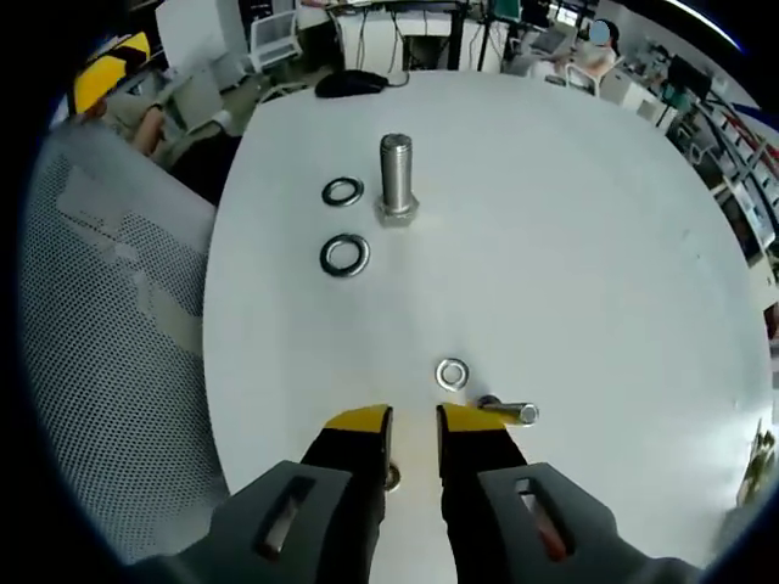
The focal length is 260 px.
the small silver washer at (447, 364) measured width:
1.9 centimetres
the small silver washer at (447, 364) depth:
14.6 centimetres
